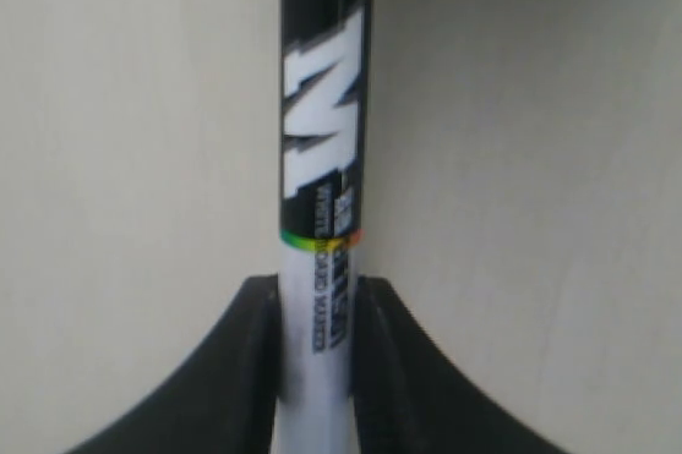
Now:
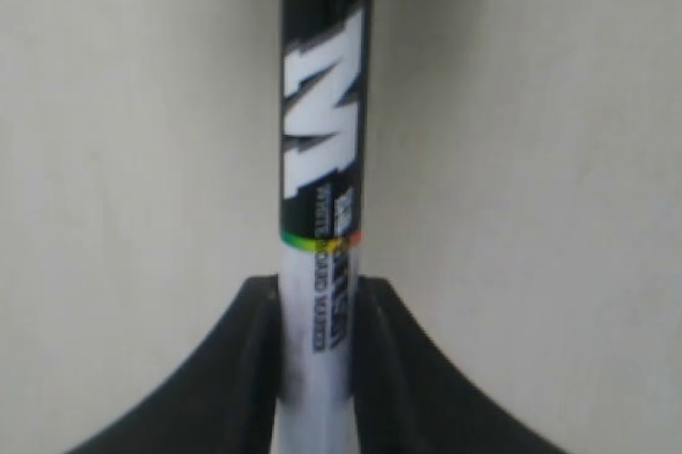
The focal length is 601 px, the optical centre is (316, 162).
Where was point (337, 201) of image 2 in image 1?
moved
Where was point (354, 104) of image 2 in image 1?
moved
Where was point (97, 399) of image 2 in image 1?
[161, 228]
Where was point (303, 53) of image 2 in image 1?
moved
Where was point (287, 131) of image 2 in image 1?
moved
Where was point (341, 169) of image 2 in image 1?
moved
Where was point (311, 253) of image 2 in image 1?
moved
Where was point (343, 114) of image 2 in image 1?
moved
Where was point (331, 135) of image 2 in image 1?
moved
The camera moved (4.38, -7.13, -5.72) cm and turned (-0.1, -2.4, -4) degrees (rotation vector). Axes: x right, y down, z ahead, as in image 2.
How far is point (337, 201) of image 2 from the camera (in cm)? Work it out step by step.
Same point in image 1: it moved, so can't triangulate
Estimated depth ≈ 9.4 cm
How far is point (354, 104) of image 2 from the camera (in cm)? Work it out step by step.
Same point in image 1: it moved, so can't triangulate
Estimated depth ≈ 9.0 cm
